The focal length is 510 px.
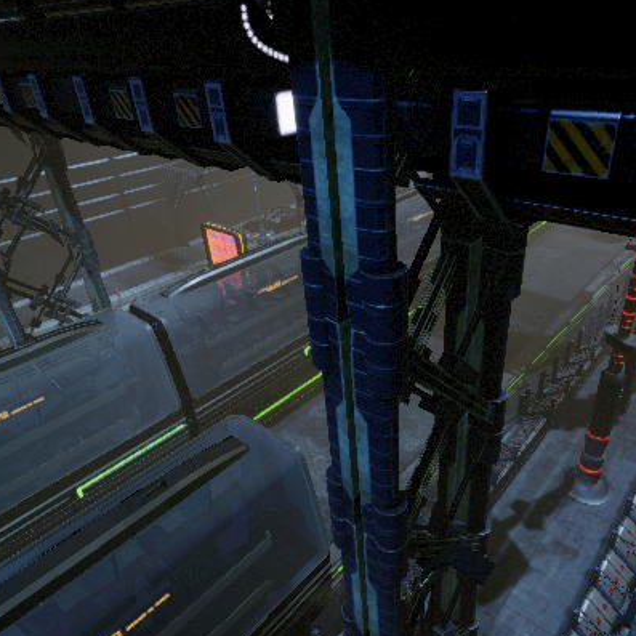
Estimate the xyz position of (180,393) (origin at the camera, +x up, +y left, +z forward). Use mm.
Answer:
(-2335, 4128, 16067)

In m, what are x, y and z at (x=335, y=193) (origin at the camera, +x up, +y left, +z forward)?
(1.07, -0.17, 4.47)

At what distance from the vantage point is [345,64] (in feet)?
12.4

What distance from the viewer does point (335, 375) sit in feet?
17.8

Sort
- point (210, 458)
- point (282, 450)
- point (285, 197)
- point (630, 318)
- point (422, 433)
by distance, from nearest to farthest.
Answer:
point (210, 458)
point (282, 450)
point (630, 318)
point (422, 433)
point (285, 197)

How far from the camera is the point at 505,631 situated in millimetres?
10694

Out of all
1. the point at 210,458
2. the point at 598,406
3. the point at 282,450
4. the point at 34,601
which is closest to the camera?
the point at 34,601

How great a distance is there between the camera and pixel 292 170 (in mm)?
5164

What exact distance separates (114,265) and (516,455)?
85.1 feet

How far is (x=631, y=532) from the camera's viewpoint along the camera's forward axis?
1176cm

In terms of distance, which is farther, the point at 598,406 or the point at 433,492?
the point at 433,492

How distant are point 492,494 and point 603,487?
3243mm

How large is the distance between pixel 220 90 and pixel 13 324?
44.2 ft

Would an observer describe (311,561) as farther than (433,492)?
No

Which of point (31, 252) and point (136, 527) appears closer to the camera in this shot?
point (136, 527)

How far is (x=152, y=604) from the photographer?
7770 mm

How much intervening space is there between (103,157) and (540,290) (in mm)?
25017

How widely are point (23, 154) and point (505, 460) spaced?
26.4 meters

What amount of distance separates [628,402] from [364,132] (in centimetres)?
1658

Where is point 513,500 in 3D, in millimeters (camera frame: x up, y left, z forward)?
(-5137, -5506, 13722)

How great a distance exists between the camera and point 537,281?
27790 millimetres

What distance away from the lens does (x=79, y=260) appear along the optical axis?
16425 millimetres

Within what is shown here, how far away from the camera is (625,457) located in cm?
1460
